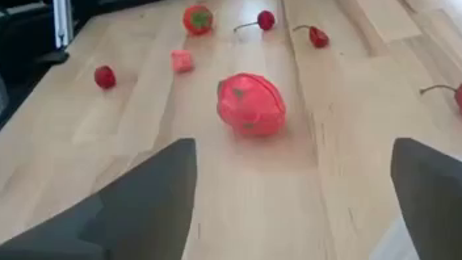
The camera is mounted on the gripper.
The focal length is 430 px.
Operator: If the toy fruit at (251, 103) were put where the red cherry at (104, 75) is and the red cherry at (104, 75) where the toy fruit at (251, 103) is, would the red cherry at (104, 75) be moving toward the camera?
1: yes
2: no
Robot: 1: yes
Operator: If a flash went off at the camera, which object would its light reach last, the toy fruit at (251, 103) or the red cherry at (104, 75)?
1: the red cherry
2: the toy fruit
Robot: 1: the red cherry
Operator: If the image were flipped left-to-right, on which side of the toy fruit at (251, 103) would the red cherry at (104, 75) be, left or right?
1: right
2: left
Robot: 1: right
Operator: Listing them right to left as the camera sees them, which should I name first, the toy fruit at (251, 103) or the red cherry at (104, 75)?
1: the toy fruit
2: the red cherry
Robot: 1: the toy fruit
